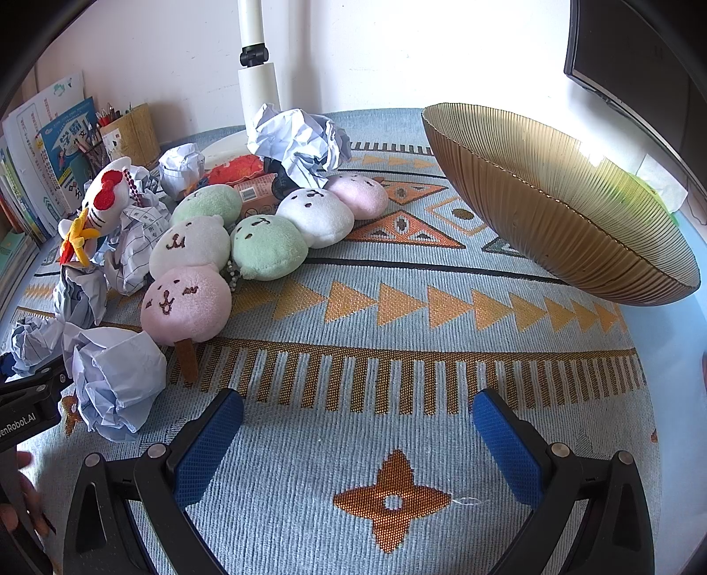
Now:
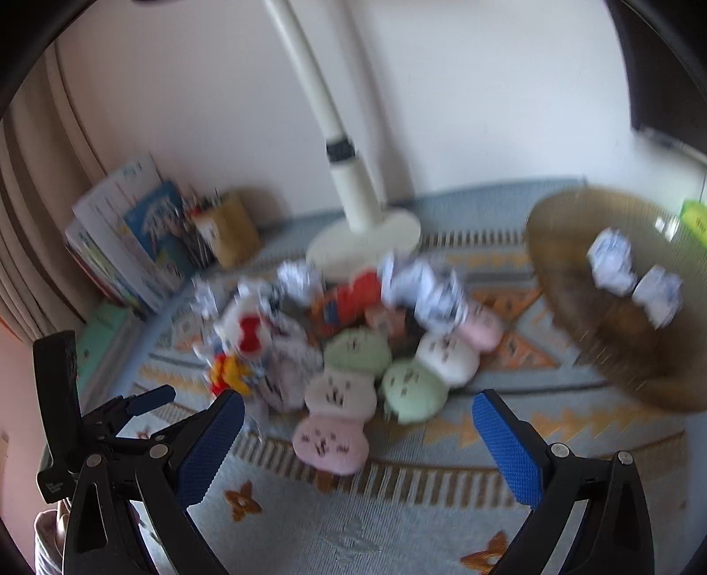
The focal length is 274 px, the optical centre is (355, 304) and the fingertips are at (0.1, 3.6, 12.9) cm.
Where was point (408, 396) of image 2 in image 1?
[252, 241]
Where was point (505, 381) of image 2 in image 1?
[390, 253]
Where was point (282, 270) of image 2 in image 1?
[163, 156]
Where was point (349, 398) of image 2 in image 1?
[190, 237]
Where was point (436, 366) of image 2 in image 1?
[295, 217]
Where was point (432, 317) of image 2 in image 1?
[296, 167]
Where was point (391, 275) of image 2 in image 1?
[258, 123]
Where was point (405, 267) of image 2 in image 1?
[273, 116]
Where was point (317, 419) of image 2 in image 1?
[159, 276]
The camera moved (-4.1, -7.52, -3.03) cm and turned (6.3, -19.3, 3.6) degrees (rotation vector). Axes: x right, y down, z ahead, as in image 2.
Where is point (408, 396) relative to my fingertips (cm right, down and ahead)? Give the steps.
In image 1: (252, 241)
Lens distortion: small
Without the rotation = (252, 241) rotated by (-6.3, 19.3, -3.6) degrees = (347, 279)
Disparity in y = 279 - 396 = -117 px
Pixels from centre = 279 - 304 = -25 px
Depth = (focal length * move down - pixels from centre * move ahead) / disparity = (274 * (-7.52) - (-25) * (-3.03)) / (-117) = (-2060.48 - 75.75) / (-117) = -2136.23 / (-117) = 18.3 cm
Right of the camera: about 3.7 cm
Down from the camera: about 6.5 cm
From the fingertips = (right, down, depth) - fingertips = (3.7, 6.5, 18.3) - (0.1, 3.6, 12.9) = (3.6, 2.9, 5.4) cm
Between the fingers? no
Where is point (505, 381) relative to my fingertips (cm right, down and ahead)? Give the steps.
In image 1: (390, 253)
Lens distortion: too large to triangulate
Depth by eye: about 18.0 cm
Right of the camera: about 11.4 cm
Down from the camera: about 5.8 cm
From the fingertips = (right, down, depth) - fingertips = (11.4, 5.8, 18.0) - (0.1, 3.6, 12.9) = (11.3, 2.2, 5.1) cm
Between the fingers? no
